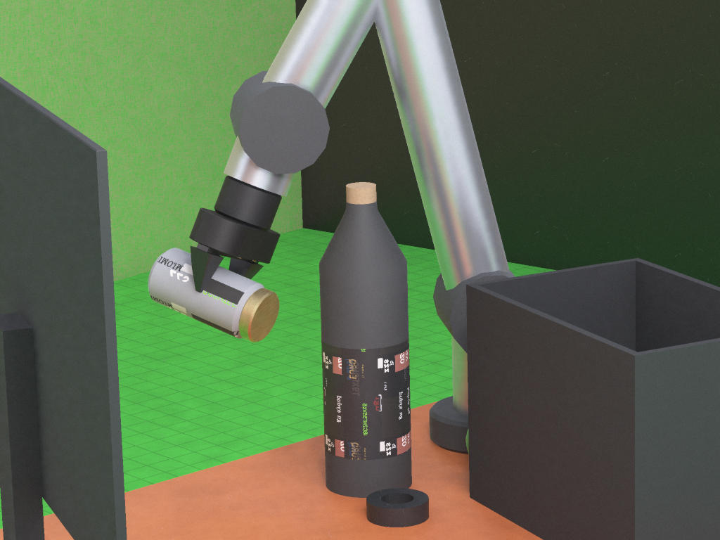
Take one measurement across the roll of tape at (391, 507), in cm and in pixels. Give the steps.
Real size ≈ 6.0 cm
Edge pixels: (366, 507), (428, 507)
Apparent size = 428 - 366 = 62 px
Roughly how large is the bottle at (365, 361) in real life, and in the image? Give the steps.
Real size ≈ 31.4 cm
Edge pixels: (361, 182), (368, 494)
Apparent size = √((368 - 361)² + (494 - 182)²) = 312 px
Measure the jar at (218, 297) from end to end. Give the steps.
Real size ≈ 14.0 cm
Edge pixels: (152, 268), (274, 322)
Apparent size = √((274 - 152)² + (322 - 268)²) = 133 px
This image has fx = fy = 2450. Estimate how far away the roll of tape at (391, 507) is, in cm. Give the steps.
Distance from the camera = focal length · real size / apparent size = 2450 · 6.0 / 62 = 237.1 cm
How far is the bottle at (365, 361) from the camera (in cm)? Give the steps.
Distance from the camera = focal length · real size / apparent size = 2450 · 31.4 / 312 = 246.6 cm
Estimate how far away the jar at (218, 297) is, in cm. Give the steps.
Distance from the camera = focal length · real size / apparent size = 2450 · 14.0 / 133 = 257.9 cm
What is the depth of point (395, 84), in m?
2.521
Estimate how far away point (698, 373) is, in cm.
217.8
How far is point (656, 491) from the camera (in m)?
2.183
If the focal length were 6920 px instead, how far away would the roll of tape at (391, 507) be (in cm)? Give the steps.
Distance from the camera = focal length · real size / apparent size = 6920 · 6.0 / 62 = 669.7 cm
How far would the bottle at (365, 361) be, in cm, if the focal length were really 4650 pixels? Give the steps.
Distance from the camera = focal length · real size / apparent size = 4650 · 31.4 / 312 = 468.0 cm
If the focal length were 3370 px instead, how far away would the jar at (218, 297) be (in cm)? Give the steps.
Distance from the camera = focal length · real size / apparent size = 3370 · 14.0 / 133 = 354.7 cm
